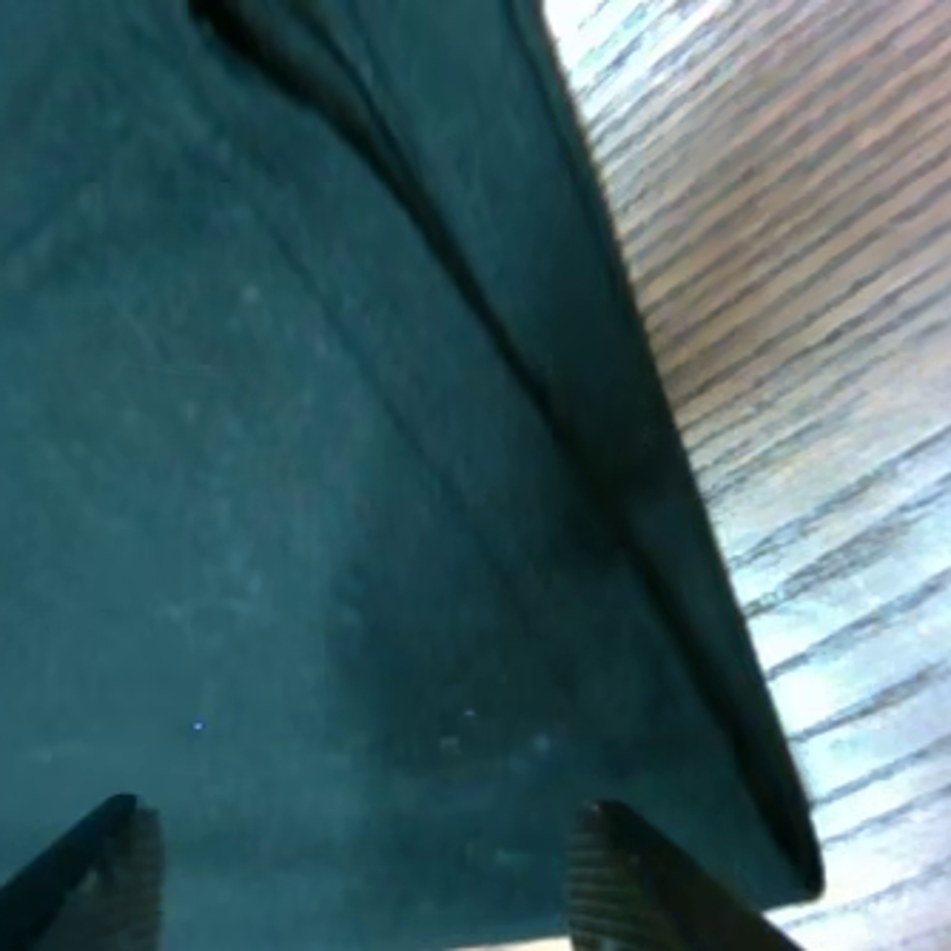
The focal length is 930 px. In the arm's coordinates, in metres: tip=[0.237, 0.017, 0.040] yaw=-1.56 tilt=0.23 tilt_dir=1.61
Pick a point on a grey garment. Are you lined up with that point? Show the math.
Grey garment: at (49, 474)
Going straight down, the gripper lands at: (441, 601)
Offset right in the picture ~ -0.064 m
Offset up in the picture ~ 0.014 m
Picture right, in the arm's axes = (cos(yaw), sin(yaw)) = (cos(-1.56), sin(-1.56)) = (0.011, -1.000)
Picture up, in the arm's axes = (-sin(yaw), cos(yaw)) = (1.000, 0.011)
Move = offset right * picture right + offset up * picture up = -0.064 * (0.011, -1.000) + 0.014 * (1.000, 0.011) = (0.013, 0.064) m
Target = tip + move = (0.237, 0.017) + (0.013, 0.064) = (0.250, 0.081) m
Length of the move = sqrt(0.013**2 + 0.064**2) = 0.065 m
Lined up (within 0.02 m)? 0.065 >= 0.02, so no
